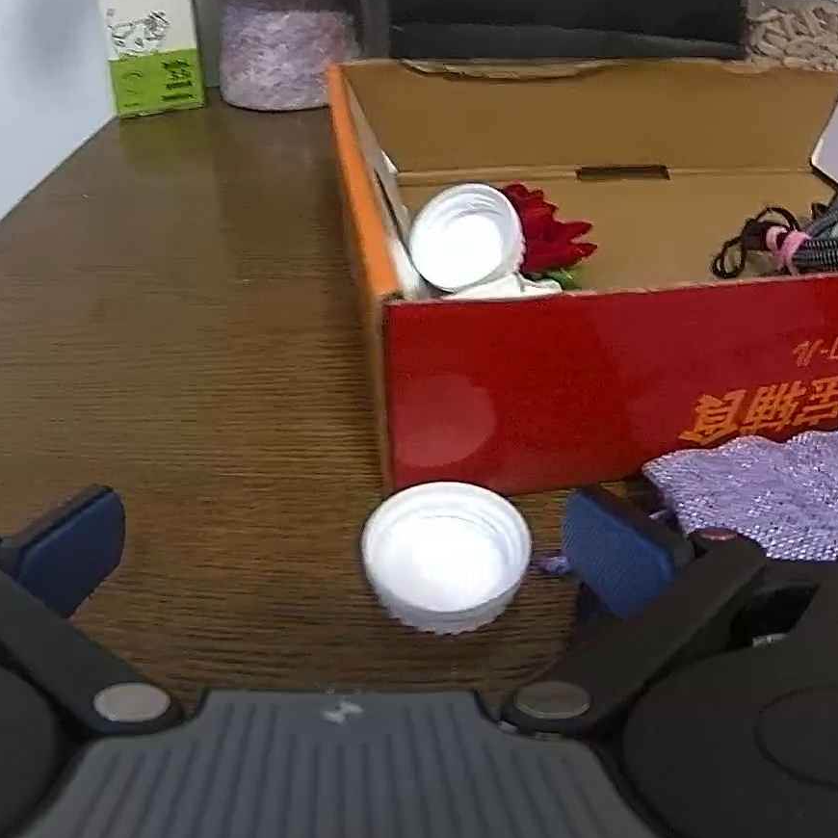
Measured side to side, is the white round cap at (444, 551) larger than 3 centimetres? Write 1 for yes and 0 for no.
1
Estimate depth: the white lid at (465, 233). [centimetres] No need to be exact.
Maybe 26 centimetres.
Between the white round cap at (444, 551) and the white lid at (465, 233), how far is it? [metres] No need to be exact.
Roughly 0.13 metres.
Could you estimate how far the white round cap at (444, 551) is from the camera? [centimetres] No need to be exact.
Approximately 17 centimetres.
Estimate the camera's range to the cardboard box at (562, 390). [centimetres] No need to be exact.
It's 17 centimetres away.
